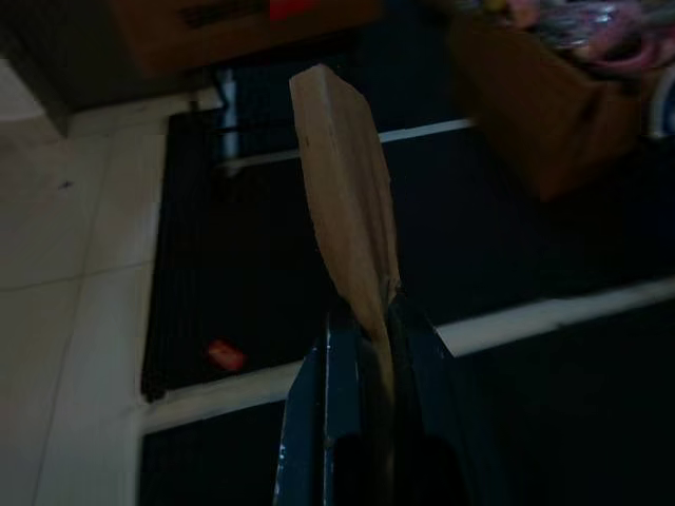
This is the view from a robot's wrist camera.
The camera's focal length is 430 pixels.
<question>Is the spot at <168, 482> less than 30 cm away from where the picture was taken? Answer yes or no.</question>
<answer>No</answer>
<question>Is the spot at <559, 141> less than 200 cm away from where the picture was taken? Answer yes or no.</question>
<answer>Yes</answer>
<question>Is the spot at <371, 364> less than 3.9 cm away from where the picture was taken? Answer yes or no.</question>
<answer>No</answer>
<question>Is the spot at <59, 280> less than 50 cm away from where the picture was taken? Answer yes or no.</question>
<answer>No</answer>
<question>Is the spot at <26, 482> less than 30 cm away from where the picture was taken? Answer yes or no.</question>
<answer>No</answer>
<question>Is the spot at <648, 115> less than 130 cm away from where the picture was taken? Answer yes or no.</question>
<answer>Yes</answer>
